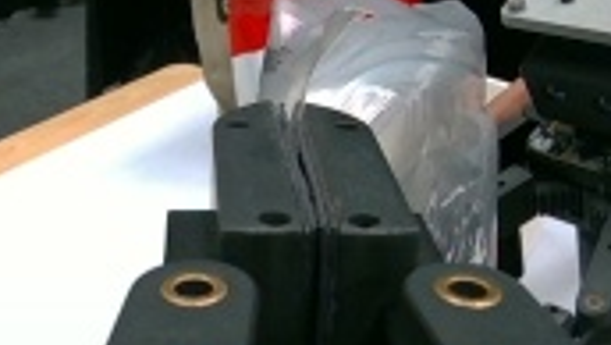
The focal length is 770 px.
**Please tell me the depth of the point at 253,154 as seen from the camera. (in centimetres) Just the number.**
10

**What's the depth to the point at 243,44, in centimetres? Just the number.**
51

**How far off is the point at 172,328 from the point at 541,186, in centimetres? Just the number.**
24

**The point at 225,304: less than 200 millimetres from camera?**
yes

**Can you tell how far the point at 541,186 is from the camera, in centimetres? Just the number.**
29

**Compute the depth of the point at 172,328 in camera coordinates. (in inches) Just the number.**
3

